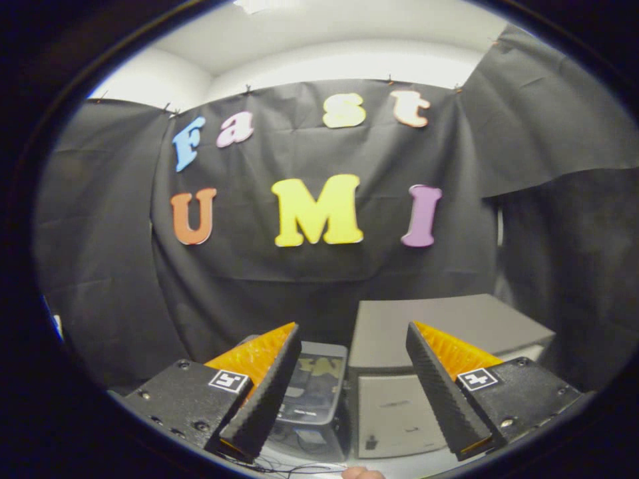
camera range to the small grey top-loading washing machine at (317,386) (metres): 0.45
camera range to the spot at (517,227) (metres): 0.56
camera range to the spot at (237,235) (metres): 0.95
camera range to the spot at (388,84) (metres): 0.75
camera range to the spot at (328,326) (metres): 0.91
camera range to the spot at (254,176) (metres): 0.90
